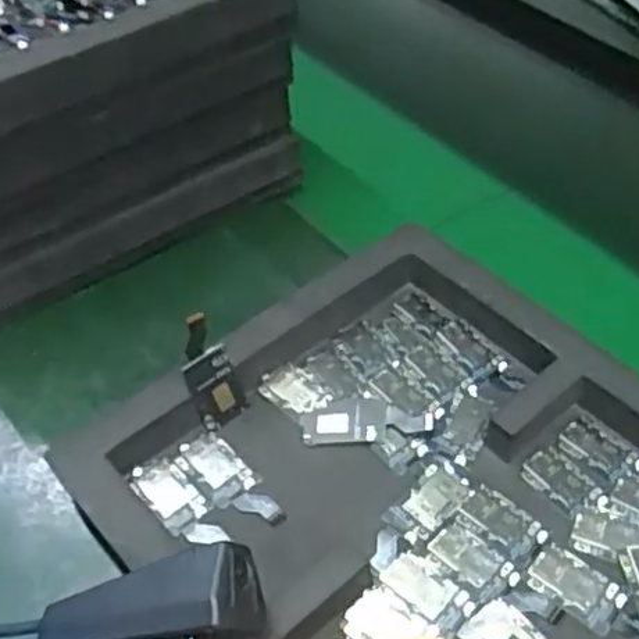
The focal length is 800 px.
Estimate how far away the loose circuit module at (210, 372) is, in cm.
36.5
